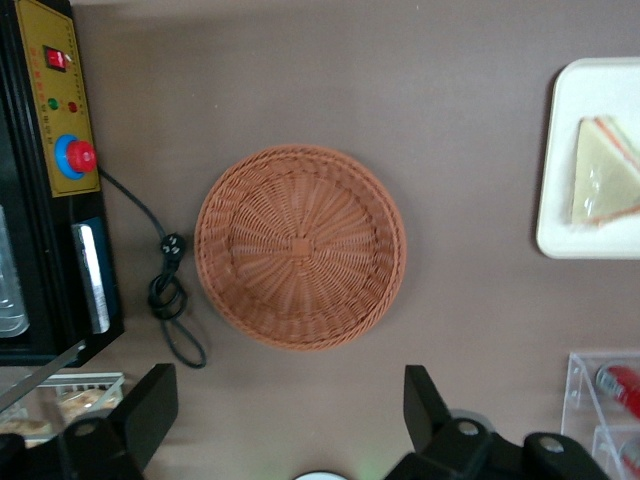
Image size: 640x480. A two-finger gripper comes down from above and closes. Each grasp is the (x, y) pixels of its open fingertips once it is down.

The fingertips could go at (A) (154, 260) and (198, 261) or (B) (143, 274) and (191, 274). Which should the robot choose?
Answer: A

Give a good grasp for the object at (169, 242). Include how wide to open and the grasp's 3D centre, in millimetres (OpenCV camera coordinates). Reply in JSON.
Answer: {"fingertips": [[155, 262], [190, 271]], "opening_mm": 56, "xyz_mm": [-233, 34, 603]}

